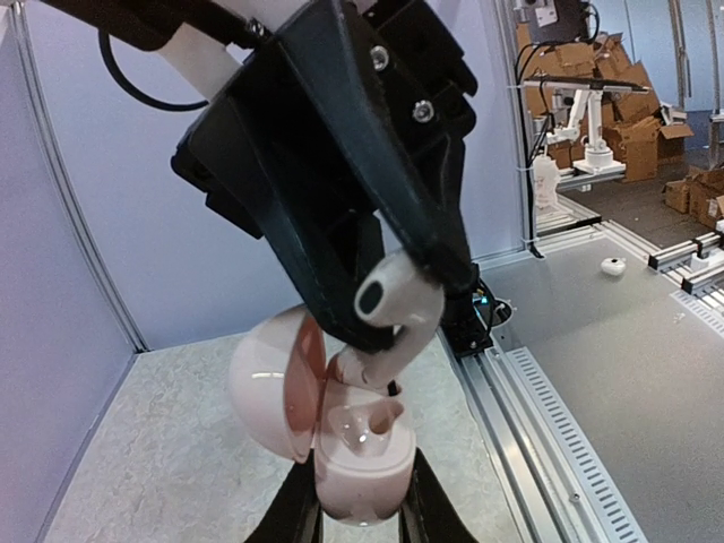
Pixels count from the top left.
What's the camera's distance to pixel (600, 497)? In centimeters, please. 32.5 centimeters
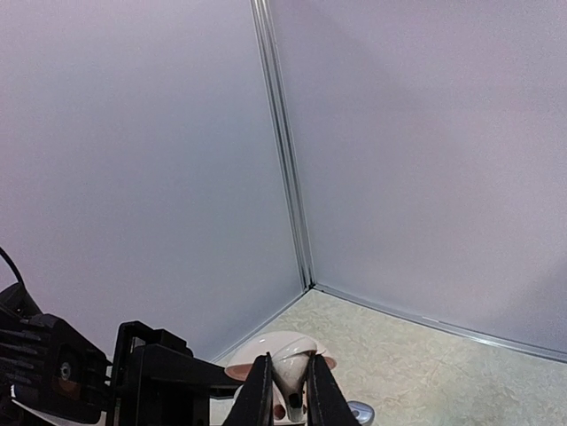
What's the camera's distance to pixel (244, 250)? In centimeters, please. 73.7 centimeters
